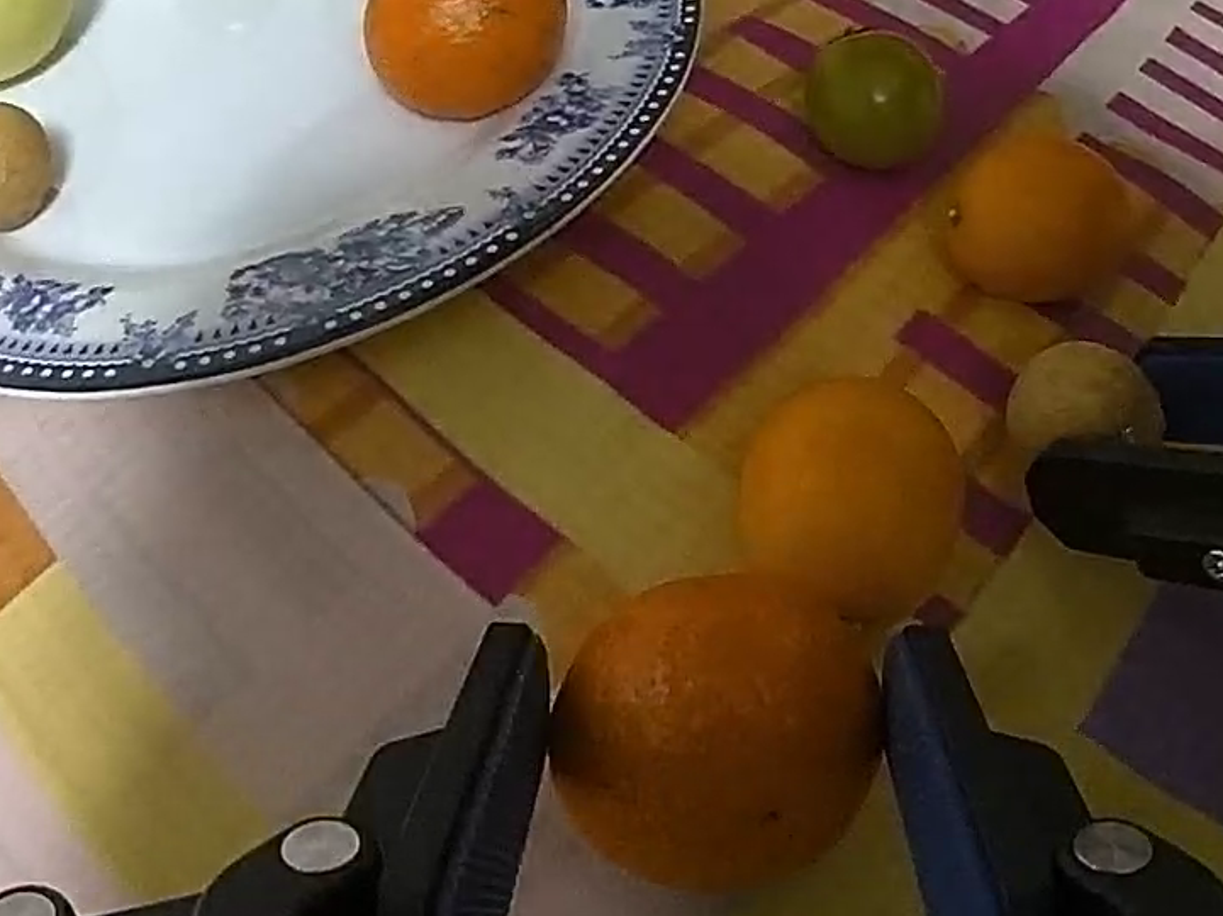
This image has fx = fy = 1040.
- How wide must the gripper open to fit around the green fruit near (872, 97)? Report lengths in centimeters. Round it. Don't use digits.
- three centimetres
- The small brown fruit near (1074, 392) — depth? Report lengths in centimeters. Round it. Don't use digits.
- sixteen centimetres
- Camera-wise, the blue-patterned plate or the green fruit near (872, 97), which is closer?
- the blue-patterned plate
